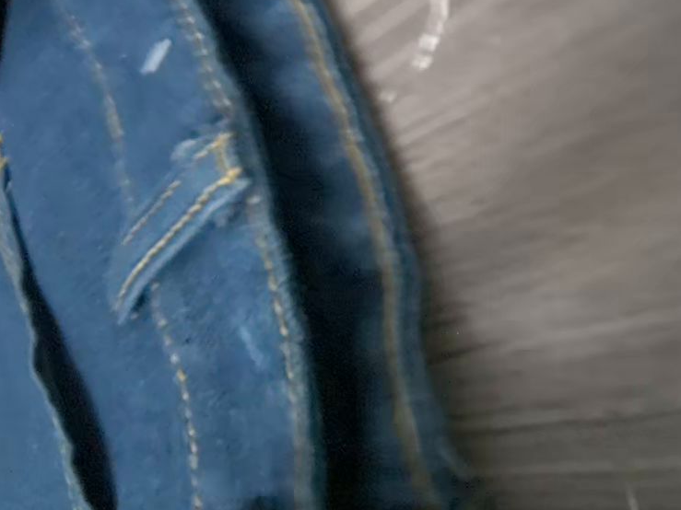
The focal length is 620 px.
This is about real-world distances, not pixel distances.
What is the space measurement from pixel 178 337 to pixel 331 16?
65 mm

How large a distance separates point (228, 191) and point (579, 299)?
60 millimetres

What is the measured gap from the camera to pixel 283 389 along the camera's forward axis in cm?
10.6

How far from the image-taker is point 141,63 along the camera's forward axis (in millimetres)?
121

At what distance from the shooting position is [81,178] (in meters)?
0.146

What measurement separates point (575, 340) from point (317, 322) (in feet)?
0.144

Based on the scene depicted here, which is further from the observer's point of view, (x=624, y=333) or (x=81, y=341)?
(x=81, y=341)

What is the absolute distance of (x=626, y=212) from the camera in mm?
76

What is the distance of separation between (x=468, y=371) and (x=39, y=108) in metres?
0.123

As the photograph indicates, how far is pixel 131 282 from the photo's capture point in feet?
0.438

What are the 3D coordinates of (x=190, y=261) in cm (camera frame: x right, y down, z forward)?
(-2.8, 0.1, 12.0)

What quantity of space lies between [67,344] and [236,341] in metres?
0.077

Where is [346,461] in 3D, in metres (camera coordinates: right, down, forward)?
(0.001, 0.031, 0.108)

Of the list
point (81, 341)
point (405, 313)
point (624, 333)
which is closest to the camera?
point (624, 333)

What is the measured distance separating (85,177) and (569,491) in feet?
0.383

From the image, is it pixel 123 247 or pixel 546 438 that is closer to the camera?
pixel 546 438

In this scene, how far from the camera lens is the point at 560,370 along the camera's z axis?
86 mm

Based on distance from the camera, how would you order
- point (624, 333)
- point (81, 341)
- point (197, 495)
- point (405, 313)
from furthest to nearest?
point (81, 341) > point (197, 495) > point (405, 313) > point (624, 333)

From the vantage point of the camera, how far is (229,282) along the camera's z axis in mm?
113

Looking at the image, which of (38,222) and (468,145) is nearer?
(468,145)

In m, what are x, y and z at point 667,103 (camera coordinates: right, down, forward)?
(0.039, -0.017, 0.070)

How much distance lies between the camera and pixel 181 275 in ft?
0.402

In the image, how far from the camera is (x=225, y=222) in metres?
0.111
